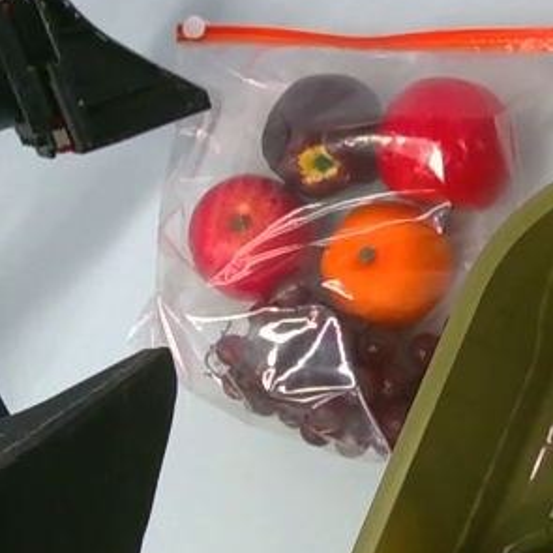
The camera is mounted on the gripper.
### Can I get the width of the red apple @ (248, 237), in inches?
3 in

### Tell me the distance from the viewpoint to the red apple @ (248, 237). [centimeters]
45 cm

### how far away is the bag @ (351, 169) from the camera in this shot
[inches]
17 in

